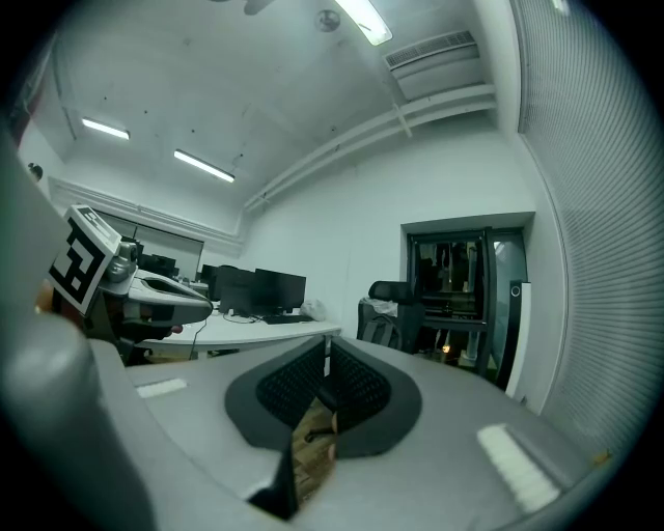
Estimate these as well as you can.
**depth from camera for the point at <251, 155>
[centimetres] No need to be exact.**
278

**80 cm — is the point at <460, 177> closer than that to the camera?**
No.

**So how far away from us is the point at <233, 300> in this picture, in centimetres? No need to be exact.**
141

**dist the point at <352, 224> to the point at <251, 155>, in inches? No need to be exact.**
109

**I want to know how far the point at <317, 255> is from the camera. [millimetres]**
2298

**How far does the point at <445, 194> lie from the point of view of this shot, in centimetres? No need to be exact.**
129

